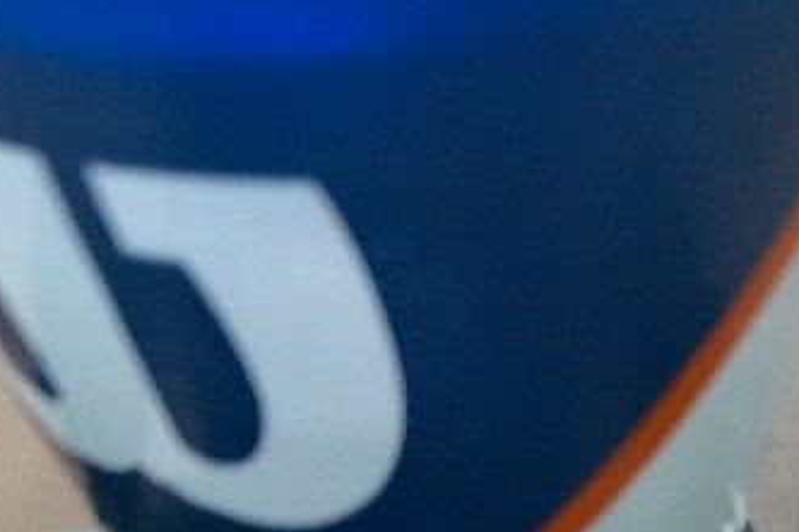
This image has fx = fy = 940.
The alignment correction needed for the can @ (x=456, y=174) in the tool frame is 0.7 centimeters right and 7.1 centimeters up.
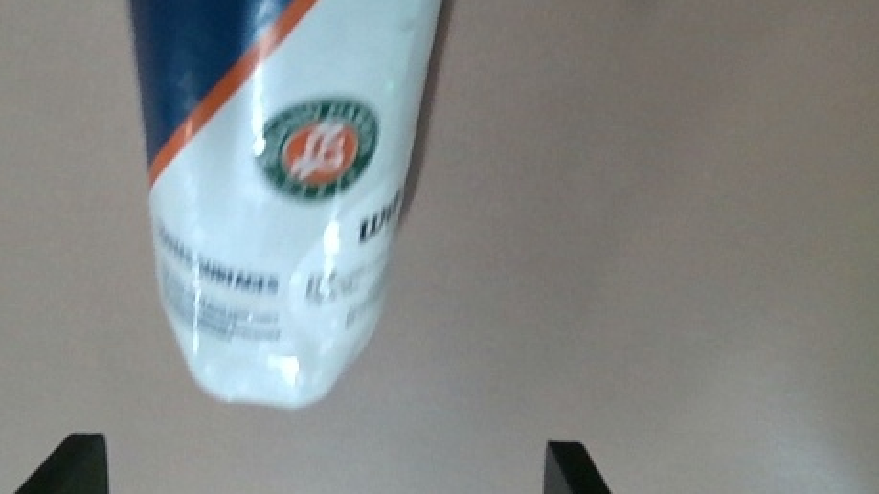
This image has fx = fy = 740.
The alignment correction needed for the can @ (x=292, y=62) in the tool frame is 0.5 centimeters left and 9.1 centimeters up.
